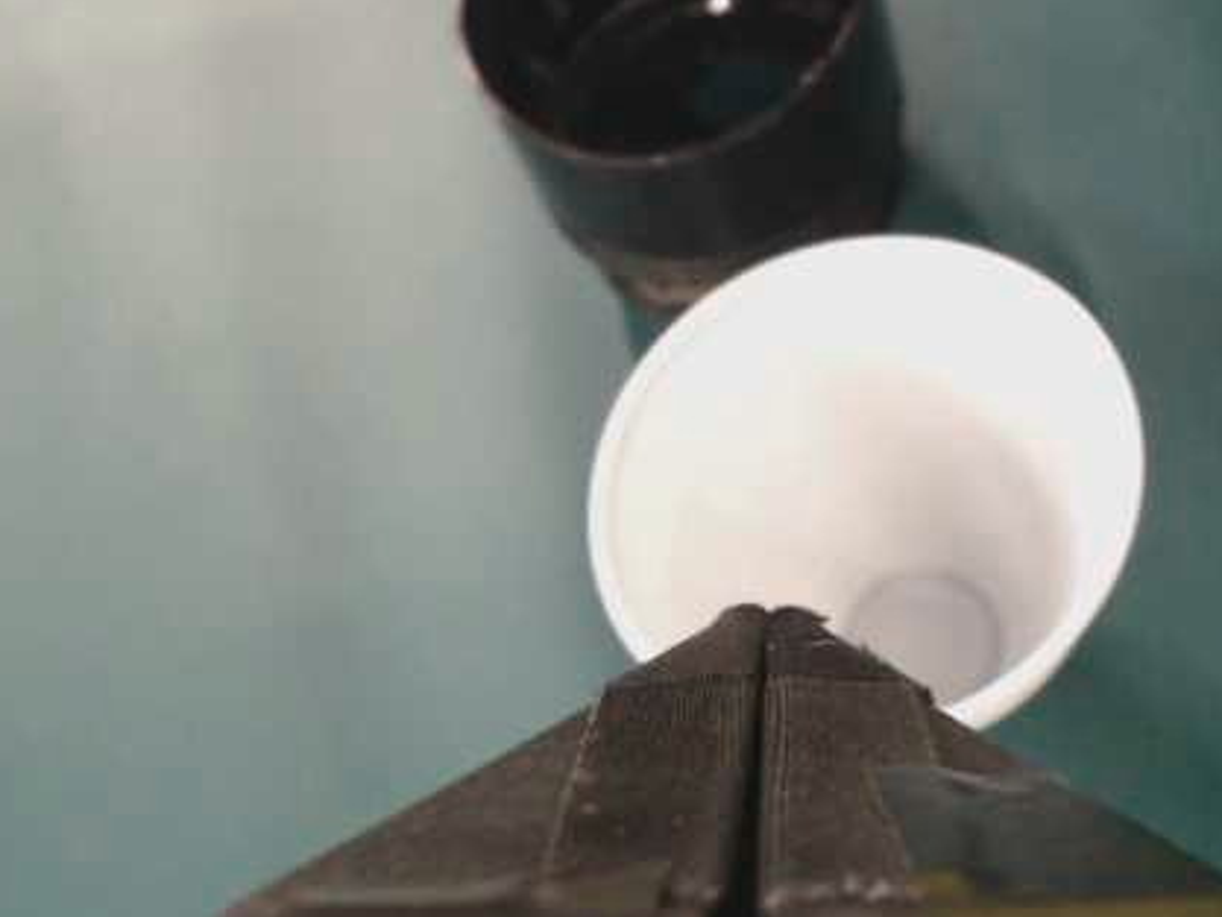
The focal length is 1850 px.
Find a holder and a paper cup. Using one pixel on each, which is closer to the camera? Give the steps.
Holder: at (681, 71), depth: about 36.4 cm
Paper cup: at (871, 479), depth: about 31.1 cm
Comparison: 31.1 < 36.4
Closer: paper cup
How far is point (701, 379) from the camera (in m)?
0.283
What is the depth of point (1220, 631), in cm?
32.1
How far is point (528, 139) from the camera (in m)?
0.306
